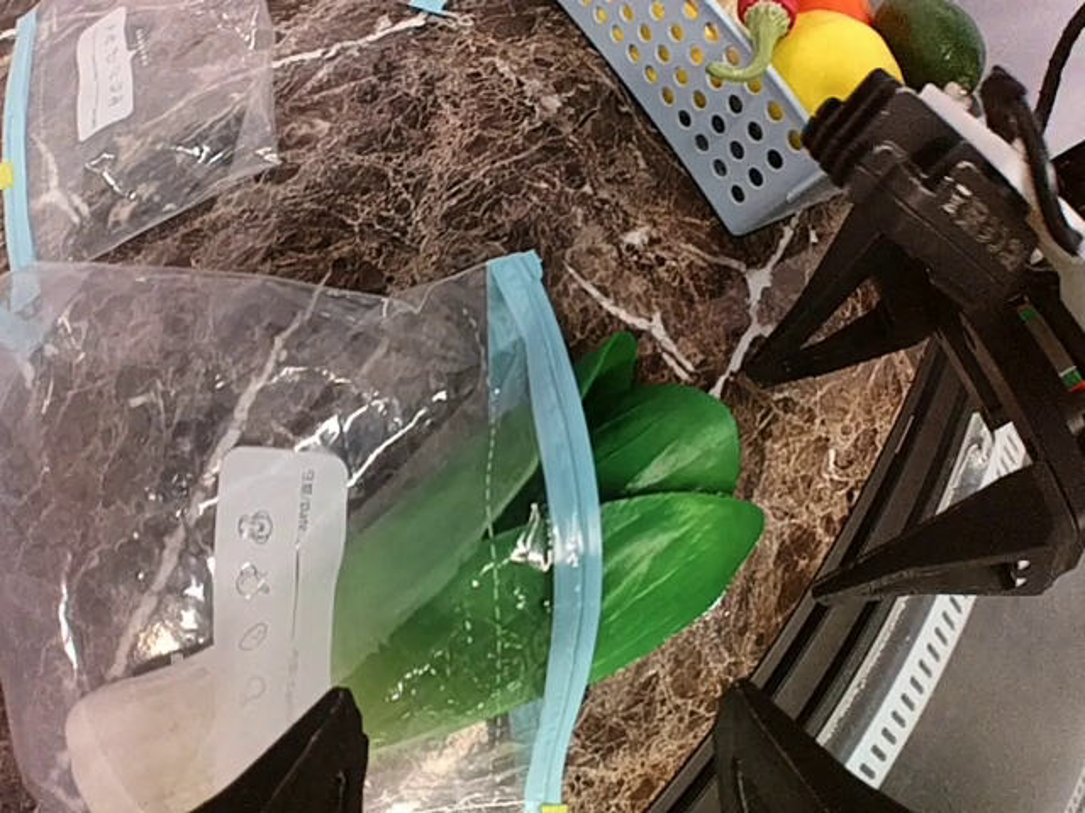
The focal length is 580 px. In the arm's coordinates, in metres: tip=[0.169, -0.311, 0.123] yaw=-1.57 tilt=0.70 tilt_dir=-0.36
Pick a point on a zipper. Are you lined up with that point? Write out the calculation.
Zipper: at (514, 280)
Spot straight below the gripper: (490, 668)
Gap right in the image ~ 0.012 m
Gap up in the image ~ 0.109 m
Image right, in the arm's axes = (cos(yaw), sin(yaw)) = (cos(-1.57), sin(-1.57)) = (0.001, -1.000)
Image up, in the arm's axes = (-sin(yaw), cos(yaw)) = (1.000, 0.001)
Move = gap right * image right + gap up * image up = 0.012 * (0.001, -1.000) + 0.109 * (1.000, 0.001) = (0.109, -0.012) m
Goal = tip + move = (0.169, -0.311) + (0.109, -0.012) = (0.278, -0.323) m
Distance to move = sqrt(0.109**2 + (-0.012)**2) = 0.110 m
Lined up (within 0.02 m)? 0.110 >= 0.02, so no
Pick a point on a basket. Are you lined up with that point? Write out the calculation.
Basket: at (736, 134)
Spot straight below the gripper: (490, 668)
Gap right in the image ~ 0.113 m
Gap up in the image ~ 0.197 m
Image right, in the arm's axes = (cos(yaw), sin(yaw)) = (cos(-1.57), sin(-1.57)) = (0.001, -1.000)
Image up, in the arm's axes = (-sin(yaw), cos(yaw)) = (1.000, 0.001)
Move = gap right * image right + gap up * image up = 0.113 * (0.001, -1.000) + 0.197 * (1.000, 0.001) = (0.197, -0.113) m
Goal = tip + move = (0.169, -0.311) + (0.197, -0.113) = (0.366, -0.424) m
Distance to move = sqrt(0.197**2 + (-0.113)**2) = 0.227 m
Lined up (within 0.02 m)? 0.227 >= 0.02, so no
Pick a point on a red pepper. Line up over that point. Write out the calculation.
Red pepper: at (767, 24)
Spot straight below the gripper: (490, 668)
Gap right in the image ~ 0.099 m
Gap up in the image ~ 0.212 m
Image right, in the arm's axes = (cos(yaw), sin(yaw)) = (cos(-1.57), sin(-1.57)) = (0.001, -1.000)
Image up, in the arm's axes = (-sin(yaw), cos(yaw)) = (1.000, 0.001)
Move = gap right * image right + gap up * image up = 0.099 * (0.001, -1.000) + 0.212 * (1.000, 0.001) = (0.212, -0.099) m
Goal = tip + move = (0.169, -0.311) + (0.212, -0.099) = (0.381, -0.410) m
Distance to move = sqrt(0.212**2 + (-0.099)**2) = 0.234 m
Already lined up (within 0.02 m)? 0.234 >= 0.02, so no
